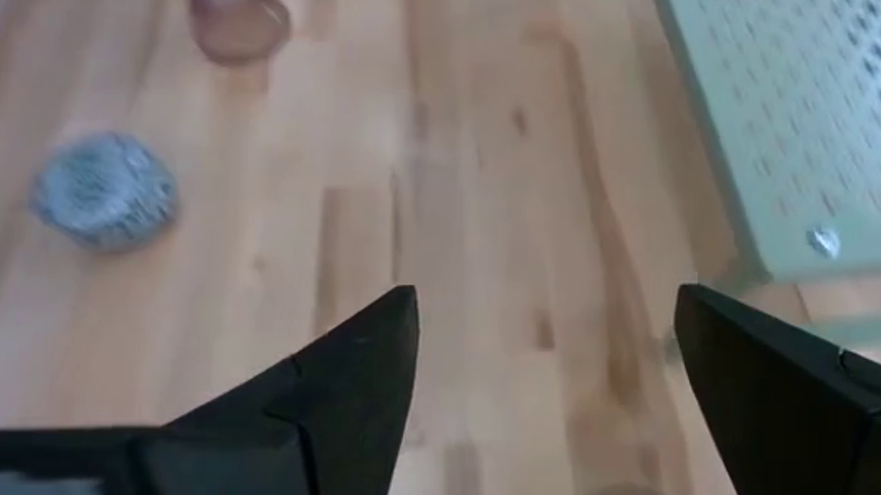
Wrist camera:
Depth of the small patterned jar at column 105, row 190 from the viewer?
28.9 cm.

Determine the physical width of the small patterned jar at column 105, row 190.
6.7 cm.

